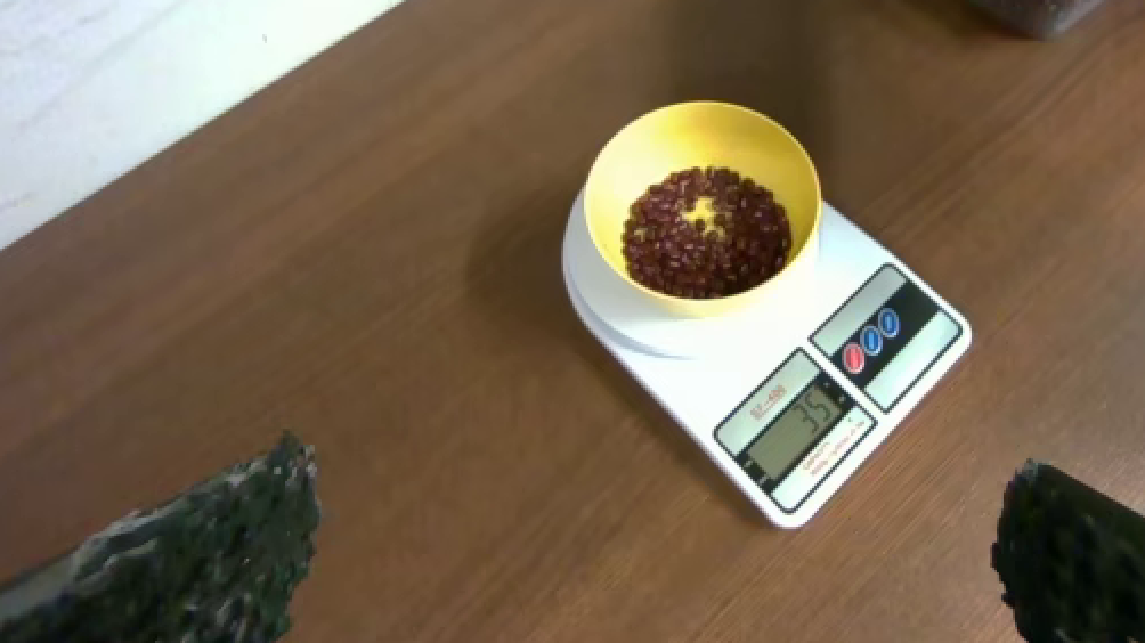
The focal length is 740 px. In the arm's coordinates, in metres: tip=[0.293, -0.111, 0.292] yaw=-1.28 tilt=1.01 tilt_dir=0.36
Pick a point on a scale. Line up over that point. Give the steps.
Scale: pixel (788, 381)
Where the gripper would land: (729, 635)
Offset right in the picture ≈ 0.035 m
Offset up in the picture ≈ 0.118 m
Picture right, in the arm's axes = (cos(yaw), sin(yaw)) = (cos(-1.28), sin(-1.28)) = (0.287, -0.958)
Picture up, in the arm's axes = (-sin(yaw), cos(yaw)) = (0.958, 0.287)
Move = offset right × picture right + offset up × picture up = 0.035 × (0.287, -0.958) + 0.118 × (0.958, 0.287) = (0.123, 0.000) m
New position = tip + move = (0.293, -0.111) + (0.123, 0.000) = (0.416, -0.111) m
Length of the move = √(0.123² + 0.000²) = 0.123 m
Lined up to begin with (within 0.02 m)? 0.123 ≥ 0.02, so no
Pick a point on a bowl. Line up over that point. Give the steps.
Bowl: pixel (701, 133)
Where the gripper would land: (729, 635)
Offset right in the picture ≈ -0.006 m
Offset up in the picture ≈ 0.247 m
Picture right, in the arm's axes = (cos(yaw), sin(yaw)) = (cos(-1.28), sin(-1.28)) = (0.287, -0.958)
Picture up, in the arm's axes = (-sin(yaw), cos(yaw)) = (0.958, 0.287)
Move = offset right × picture right + offset up × picture up = -0.006 × (0.287, -0.958) + 0.247 × (0.958, 0.287) = (0.235, 0.077) m
New position = tip + move = (0.293, -0.111) + (0.235, 0.077) = (0.528, -0.034) m
Length of the move = √(0.235² + 0.077²) = 0.247 m
Lined up to begin with (within 0.02 m)? 0.247 ≥ 0.02, so no
